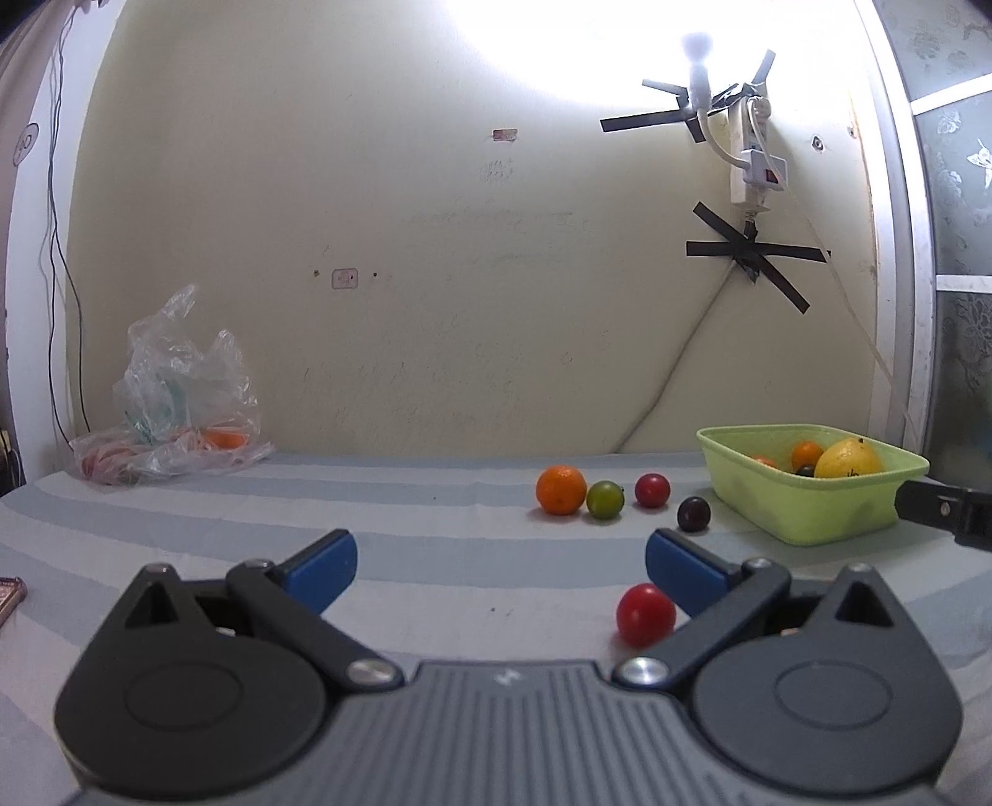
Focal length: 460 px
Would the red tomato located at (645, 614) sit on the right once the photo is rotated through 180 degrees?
no
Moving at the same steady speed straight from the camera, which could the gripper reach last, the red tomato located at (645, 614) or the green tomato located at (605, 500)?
the green tomato
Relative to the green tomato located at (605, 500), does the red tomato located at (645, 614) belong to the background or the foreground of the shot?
the foreground
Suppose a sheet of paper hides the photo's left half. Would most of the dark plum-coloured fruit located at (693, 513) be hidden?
no
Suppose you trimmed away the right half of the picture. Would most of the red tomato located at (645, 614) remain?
no
